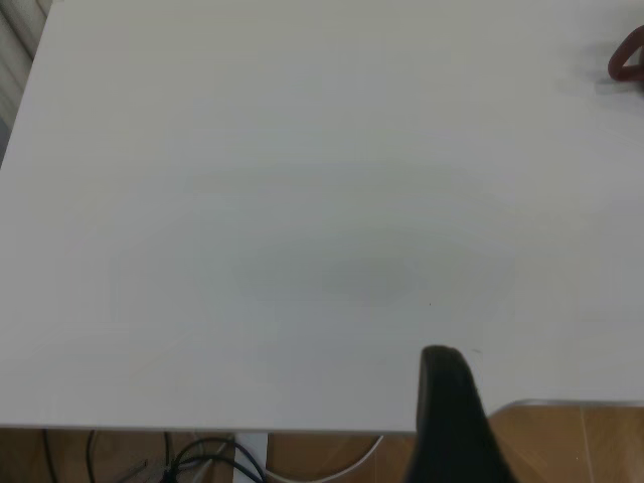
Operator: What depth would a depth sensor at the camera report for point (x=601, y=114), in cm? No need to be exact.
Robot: around 55 centimetres
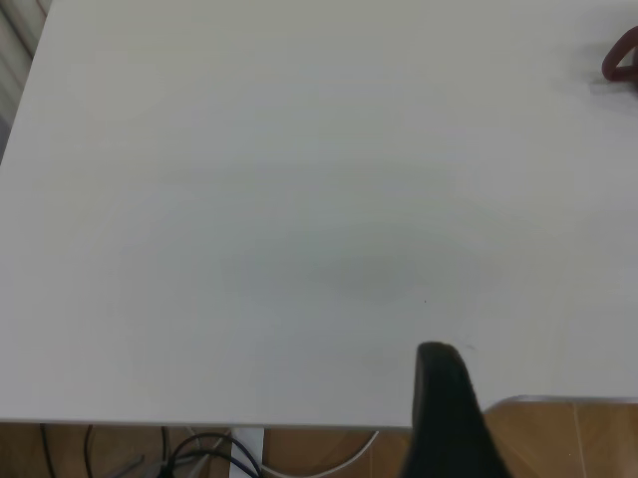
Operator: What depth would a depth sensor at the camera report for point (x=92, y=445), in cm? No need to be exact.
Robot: around 119 centimetres
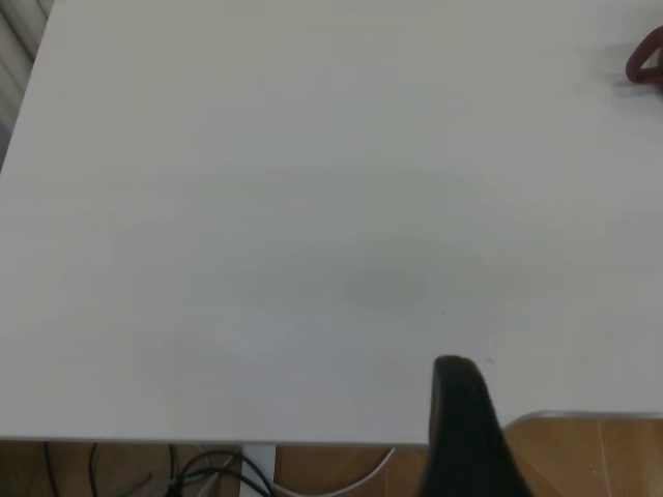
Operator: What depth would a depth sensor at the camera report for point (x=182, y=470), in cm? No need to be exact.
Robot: around 115 centimetres
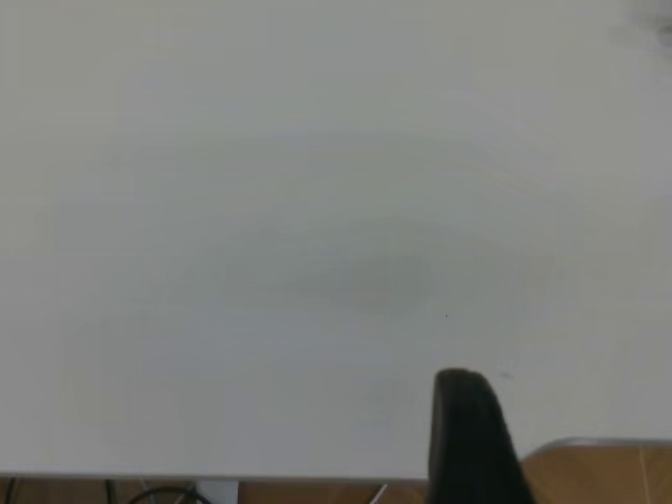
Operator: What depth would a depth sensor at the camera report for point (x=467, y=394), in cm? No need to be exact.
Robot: around 11 centimetres
